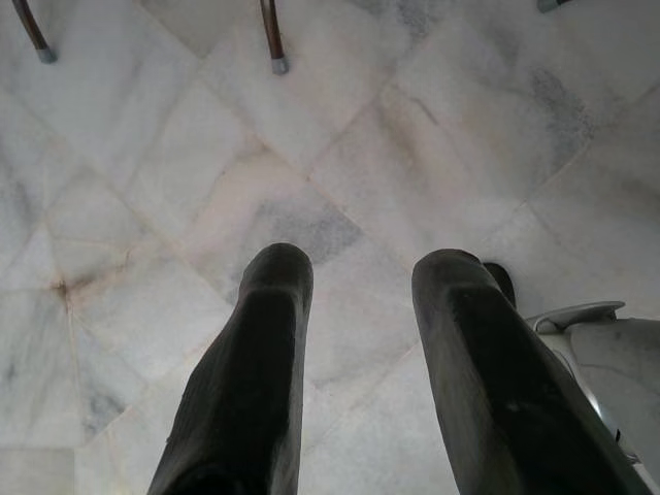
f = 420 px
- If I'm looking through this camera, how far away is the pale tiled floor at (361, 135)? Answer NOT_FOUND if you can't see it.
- I'd say 25.4 inches.
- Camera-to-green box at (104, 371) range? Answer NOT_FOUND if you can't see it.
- NOT_FOUND
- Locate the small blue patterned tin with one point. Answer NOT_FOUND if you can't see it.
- NOT_FOUND
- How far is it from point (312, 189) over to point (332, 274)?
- Straight line: 5.4 inches.
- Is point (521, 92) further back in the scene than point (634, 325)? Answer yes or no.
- yes
